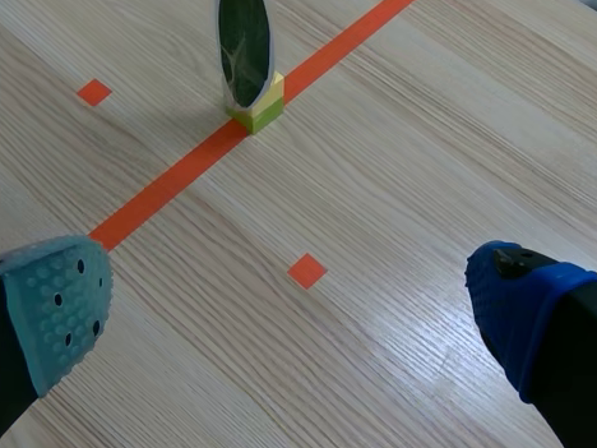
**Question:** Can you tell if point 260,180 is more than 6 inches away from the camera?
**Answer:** Yes.

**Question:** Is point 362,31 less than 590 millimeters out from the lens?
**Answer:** Yes.

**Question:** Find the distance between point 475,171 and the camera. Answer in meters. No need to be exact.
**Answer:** About 0.38 meters from the camera.

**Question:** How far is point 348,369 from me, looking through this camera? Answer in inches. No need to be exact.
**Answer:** Approximately 12 inches.

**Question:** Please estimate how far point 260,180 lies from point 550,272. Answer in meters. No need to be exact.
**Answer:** The distance is about 0.29 meters.

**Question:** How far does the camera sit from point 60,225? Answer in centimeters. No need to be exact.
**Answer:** That's 34 centimeters.

